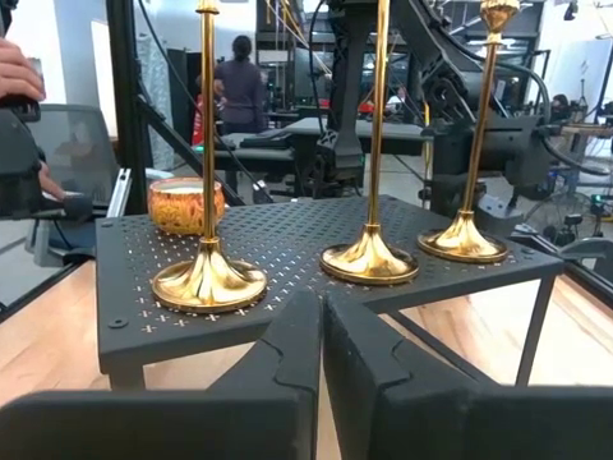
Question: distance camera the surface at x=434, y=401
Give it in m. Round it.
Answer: around 0.05 meters

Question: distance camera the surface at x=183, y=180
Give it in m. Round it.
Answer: around 0.35 meters

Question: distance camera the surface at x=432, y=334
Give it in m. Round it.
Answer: around 0.47 meters

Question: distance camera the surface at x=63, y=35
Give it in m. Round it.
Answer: around 4.21 meters

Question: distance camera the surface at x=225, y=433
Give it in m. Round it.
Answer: around 0.03 meters

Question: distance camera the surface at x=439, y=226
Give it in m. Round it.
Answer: around 0.39 meters

